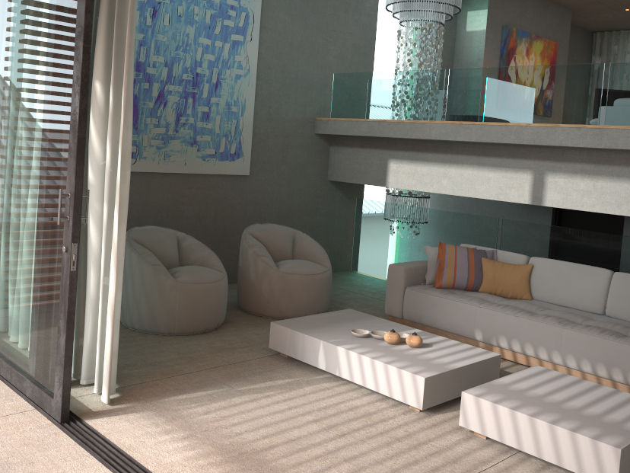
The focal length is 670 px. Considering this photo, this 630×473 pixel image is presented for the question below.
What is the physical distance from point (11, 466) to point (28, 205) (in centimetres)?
152

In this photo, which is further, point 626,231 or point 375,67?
point 375,67

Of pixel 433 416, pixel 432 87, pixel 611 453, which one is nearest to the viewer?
pixel 611 453

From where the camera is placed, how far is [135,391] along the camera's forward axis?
4276 mm

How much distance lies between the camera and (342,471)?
3.47 m

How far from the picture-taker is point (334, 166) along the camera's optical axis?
8419 millimetres

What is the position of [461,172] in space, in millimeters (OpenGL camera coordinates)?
(1550, 679, -7110)

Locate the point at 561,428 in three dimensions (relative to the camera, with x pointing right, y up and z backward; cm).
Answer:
(127, -98, -360)

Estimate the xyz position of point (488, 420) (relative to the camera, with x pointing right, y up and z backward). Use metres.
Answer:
(0.97, -1.03, -3.90)

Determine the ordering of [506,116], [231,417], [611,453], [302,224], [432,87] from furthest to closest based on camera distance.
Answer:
[302,224] → [432,87] → [506,116] → [231,417] → [611,453]

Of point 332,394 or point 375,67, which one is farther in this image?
point 375,67

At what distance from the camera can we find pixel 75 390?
422 cm

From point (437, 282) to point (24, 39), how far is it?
156 inches

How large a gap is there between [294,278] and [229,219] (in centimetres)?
159

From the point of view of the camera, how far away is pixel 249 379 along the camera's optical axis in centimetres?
465

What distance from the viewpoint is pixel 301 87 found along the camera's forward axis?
7.96 meters

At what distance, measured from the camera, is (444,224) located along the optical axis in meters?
7.90

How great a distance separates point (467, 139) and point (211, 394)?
3.76 meters

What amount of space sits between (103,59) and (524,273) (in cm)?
405

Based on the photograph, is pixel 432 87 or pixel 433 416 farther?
pixel 432 87

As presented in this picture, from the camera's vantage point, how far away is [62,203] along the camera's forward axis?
3713 millimetres

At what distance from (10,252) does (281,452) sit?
213 cm

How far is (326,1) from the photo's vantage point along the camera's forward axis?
805 cm
